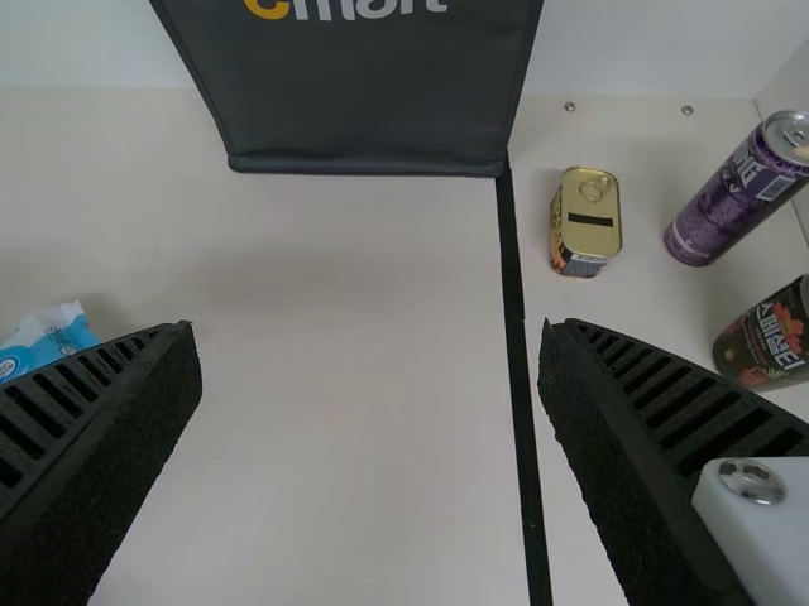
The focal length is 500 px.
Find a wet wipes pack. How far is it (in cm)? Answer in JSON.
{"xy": [54, 333], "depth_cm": 40.8}
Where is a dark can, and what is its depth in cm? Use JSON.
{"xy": [760, 350], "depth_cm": 39.2}
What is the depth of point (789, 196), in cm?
39.1
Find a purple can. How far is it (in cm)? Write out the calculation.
Position in the image: (765, 171)
Opposite edges: (721, 166), (769, 215)
Span in the image = sqrt((769 - 721)**2 + (215 - 166)**2) = 69 px
Actual span ~ 5.6 cm
Depth = focal length * actual span / span in the image = 500 * 5.6 / 69 = 40.6 cm
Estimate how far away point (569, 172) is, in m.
0.490
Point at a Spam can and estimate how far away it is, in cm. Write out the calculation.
Position in the image: (585, 207)
Opposite edges: (585, 168), (585, 277)
Span in the image = 277 - 168 = 109 px
Actual span ~ 10.9 cm
Depth = focal length * actual span / span in the image = 500 * 10.9 / 109 = 50.0 cm
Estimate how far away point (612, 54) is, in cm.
54.9
